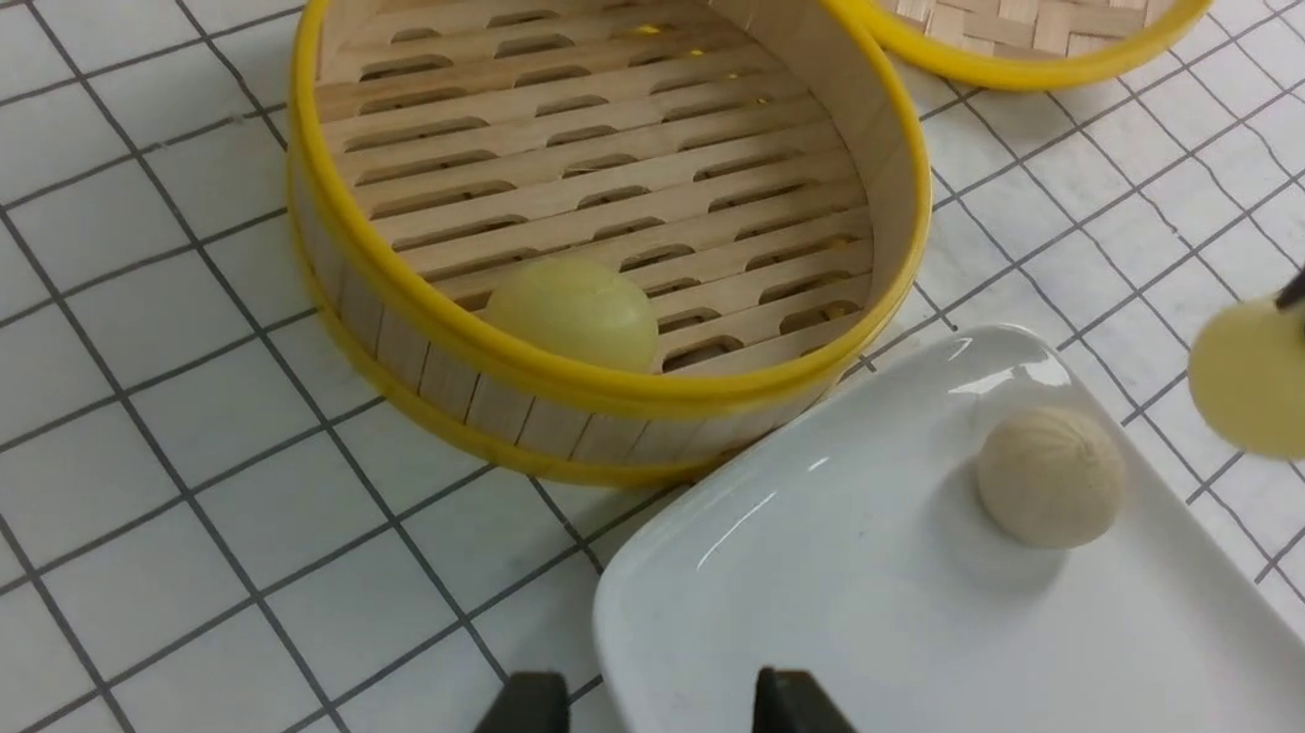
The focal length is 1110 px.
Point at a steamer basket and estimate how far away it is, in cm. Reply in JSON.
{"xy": [664, 137], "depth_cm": 41.9}
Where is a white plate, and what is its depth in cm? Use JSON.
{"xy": [1087, 692], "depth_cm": 39.1}
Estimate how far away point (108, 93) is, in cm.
39.5
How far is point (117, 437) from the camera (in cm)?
34.5
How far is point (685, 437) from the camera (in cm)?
35.0
